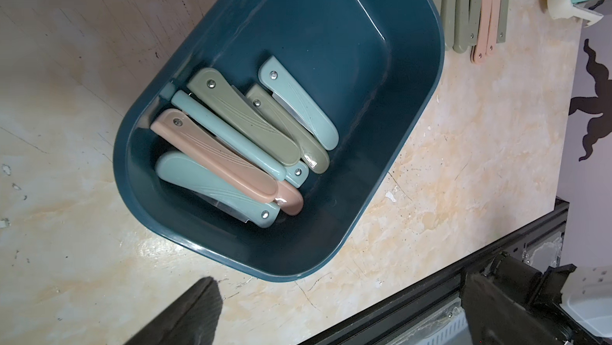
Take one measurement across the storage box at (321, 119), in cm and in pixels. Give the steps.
Actual span ~ 16.8 cm
Edge pixels: (200, 21), (387, 173)
Apparent span = sqrt((387 - 200)**2 + (173 - 21)**2) = 241 px
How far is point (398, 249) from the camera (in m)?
0.346
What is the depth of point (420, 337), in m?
0.392
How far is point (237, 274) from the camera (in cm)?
23.7
